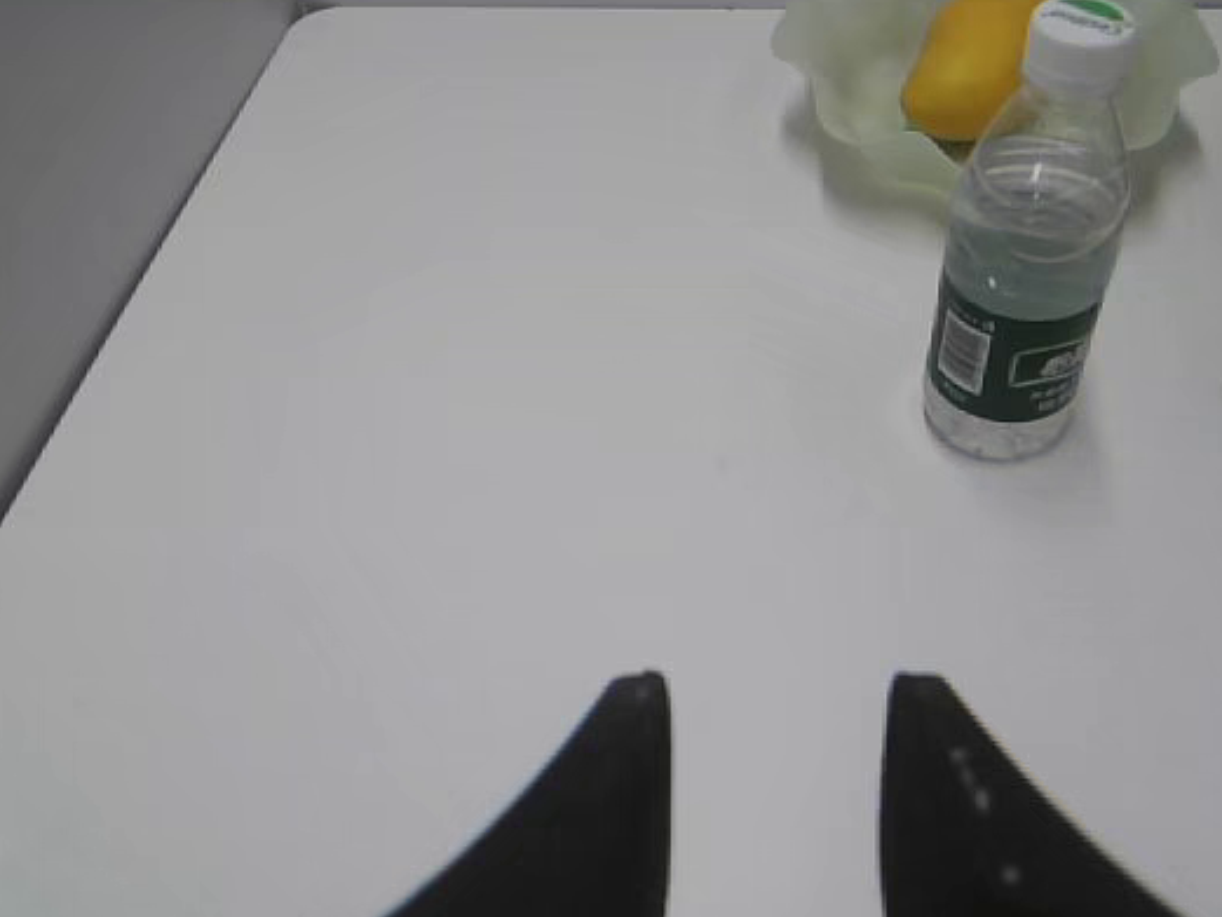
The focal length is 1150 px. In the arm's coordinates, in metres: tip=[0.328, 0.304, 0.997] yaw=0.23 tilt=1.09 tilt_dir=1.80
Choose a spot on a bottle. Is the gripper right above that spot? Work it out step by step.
Bottle: at (1042, 186)
Going straight down, the gripper lands: below the picture
Offset right in the picture ≈ 0.090 m
Offset up in the picture ≈ 0.255 m
Picture right, in the arm's axes = (cos(yaw), sin(yaw)) = (cos(0.23), sin(0.23)) = (0.974, 0.228)
Picture up, in the arm's axes = (-sin(yaw), cos(yaw)) = (-0.228, 0.974)
Move = offset right · picture right + offset up · picture up = 0.090 · (0.974, 0.228) + 0.255 · (-0.228, 0.974) = (0.030, 0.269) m
Goal = tip + move = (0.328, 0.304) + (0.030, 0.269) = (0.358, 0.573) m
Distance to move = √(0.030² + 0.269²) = 0.271 m
Lined up (within 0.02 m)? 0.271 ≥ 0.02, so no
